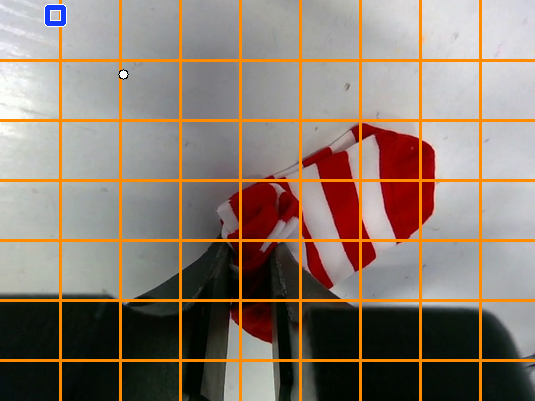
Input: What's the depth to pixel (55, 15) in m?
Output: Around 0.095 m.
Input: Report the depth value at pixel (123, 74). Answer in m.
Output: That's 0.109 m.
